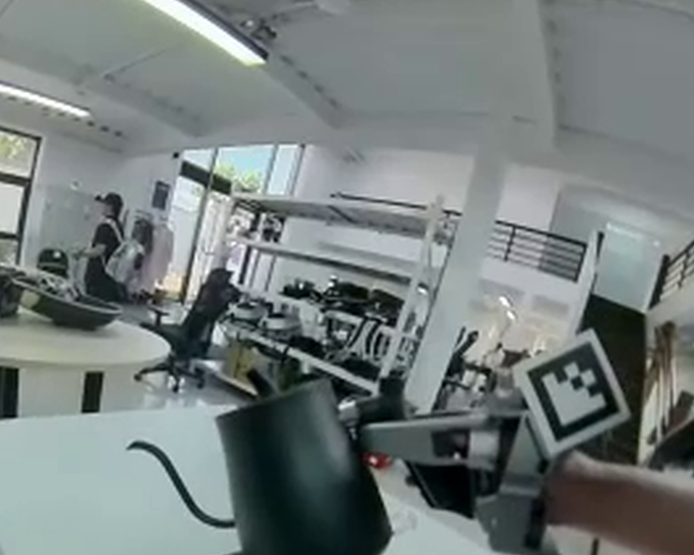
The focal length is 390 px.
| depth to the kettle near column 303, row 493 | 0.256 m |
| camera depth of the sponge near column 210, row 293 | not in view |
